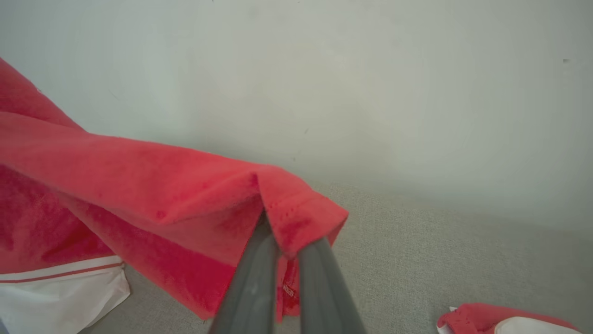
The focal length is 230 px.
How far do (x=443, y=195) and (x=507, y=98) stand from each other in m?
0.234

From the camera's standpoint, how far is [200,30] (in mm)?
438

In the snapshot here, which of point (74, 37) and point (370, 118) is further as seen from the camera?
point (74, 37)

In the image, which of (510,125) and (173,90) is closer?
(510,125)

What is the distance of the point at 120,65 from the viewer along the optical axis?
0.558 m

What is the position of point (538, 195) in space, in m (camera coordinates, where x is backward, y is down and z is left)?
(-0.435, 0.060, -0.487)

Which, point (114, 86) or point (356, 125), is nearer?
point (356, 125)

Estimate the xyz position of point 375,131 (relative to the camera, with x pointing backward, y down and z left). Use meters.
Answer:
(-0.459, -0.071, -0.162)

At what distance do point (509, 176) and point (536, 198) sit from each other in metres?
0.084

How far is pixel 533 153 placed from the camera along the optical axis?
1.274 feet

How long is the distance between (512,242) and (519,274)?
0.055 metres

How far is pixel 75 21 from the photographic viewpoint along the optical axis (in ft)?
1.695

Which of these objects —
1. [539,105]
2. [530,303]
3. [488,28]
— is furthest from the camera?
[539,105]

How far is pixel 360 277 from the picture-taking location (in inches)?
10.38

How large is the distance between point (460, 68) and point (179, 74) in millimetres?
554

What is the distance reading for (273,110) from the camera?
502 mm

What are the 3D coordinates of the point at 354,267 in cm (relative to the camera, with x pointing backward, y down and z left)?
(-27.2, 12.2, -7.0)

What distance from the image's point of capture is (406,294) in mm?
251

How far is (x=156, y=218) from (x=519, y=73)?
482mm

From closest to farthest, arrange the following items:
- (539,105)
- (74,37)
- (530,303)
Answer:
(530,303) → (539,105) → (74,37)

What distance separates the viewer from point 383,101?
1.366 ft

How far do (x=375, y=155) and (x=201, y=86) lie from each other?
42.3 cm

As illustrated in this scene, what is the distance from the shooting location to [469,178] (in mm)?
461
